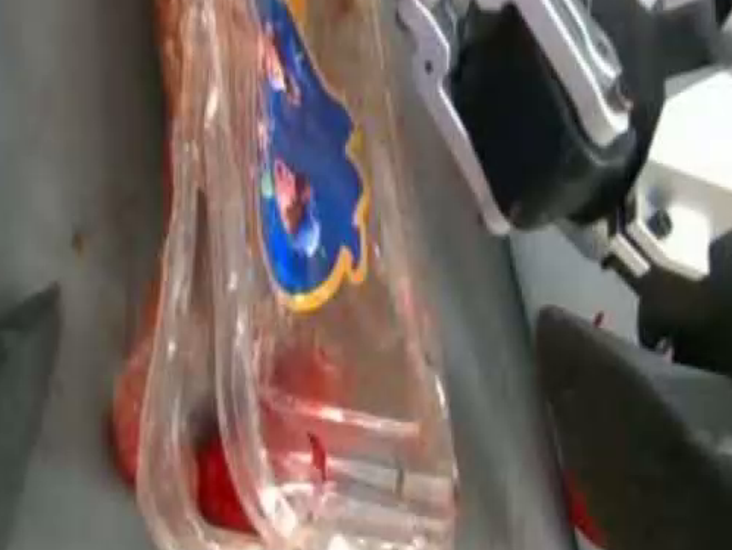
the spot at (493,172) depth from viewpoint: 0.191 m.
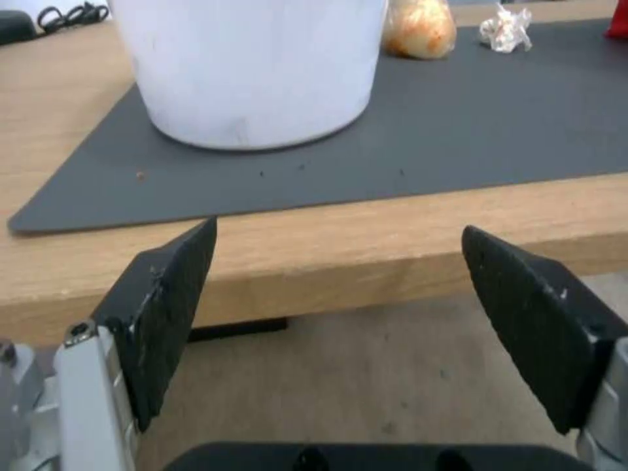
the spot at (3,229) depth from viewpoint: 0.173 m.
